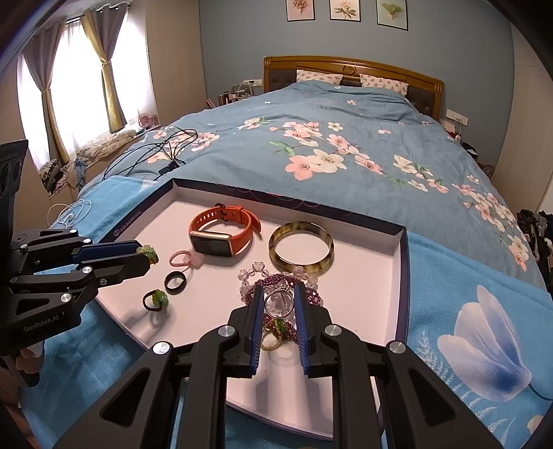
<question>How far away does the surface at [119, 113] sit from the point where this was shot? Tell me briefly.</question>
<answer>I'd estimate 1.533 m.</answer>
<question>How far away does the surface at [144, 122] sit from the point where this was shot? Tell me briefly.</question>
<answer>I'd estimate 1.834 m.</answer>
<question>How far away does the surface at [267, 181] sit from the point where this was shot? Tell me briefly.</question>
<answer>I'd estimate 0.421 m.</answer>
